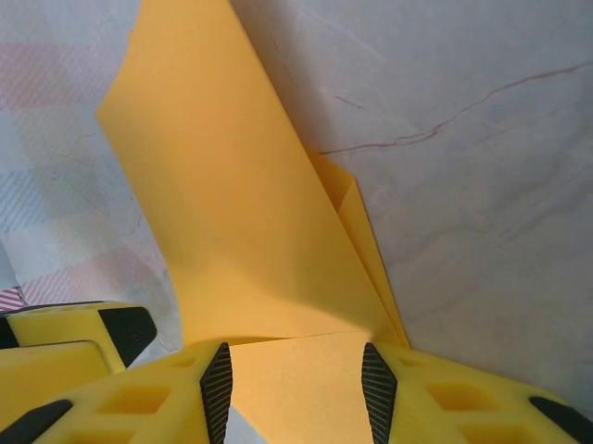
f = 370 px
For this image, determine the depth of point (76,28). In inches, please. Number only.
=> 5.7
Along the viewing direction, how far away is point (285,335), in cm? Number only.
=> 11.2
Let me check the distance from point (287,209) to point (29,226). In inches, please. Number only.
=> 13.8
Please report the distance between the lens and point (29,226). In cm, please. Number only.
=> 34.1
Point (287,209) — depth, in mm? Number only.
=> 94
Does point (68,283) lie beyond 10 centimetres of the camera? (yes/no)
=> yes
